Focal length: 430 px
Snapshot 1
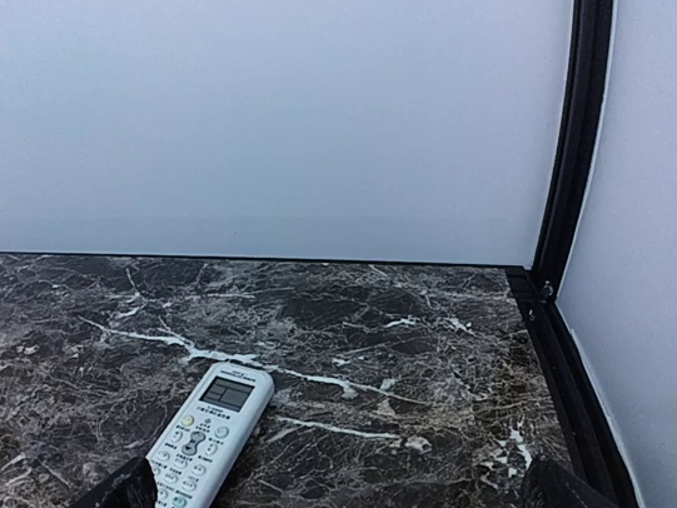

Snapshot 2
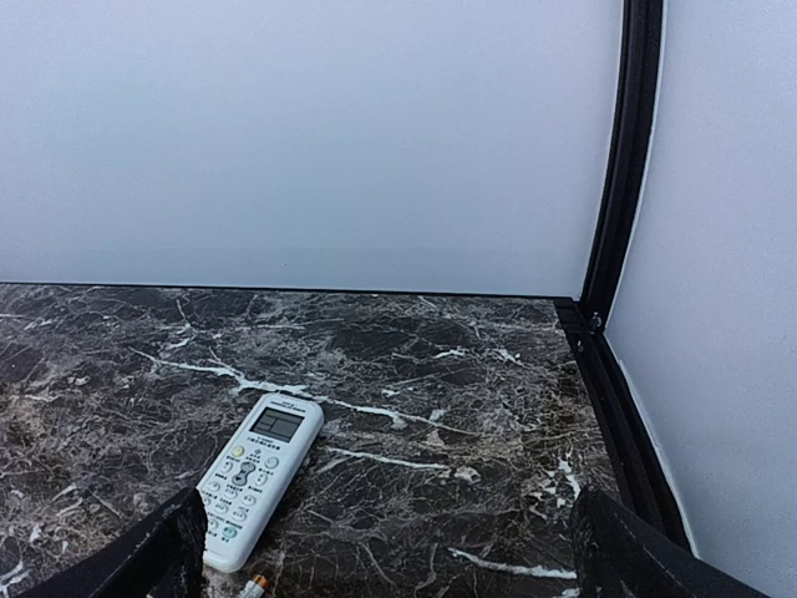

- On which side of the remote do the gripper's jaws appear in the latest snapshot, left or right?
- Right.
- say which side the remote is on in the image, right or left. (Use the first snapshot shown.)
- Left.
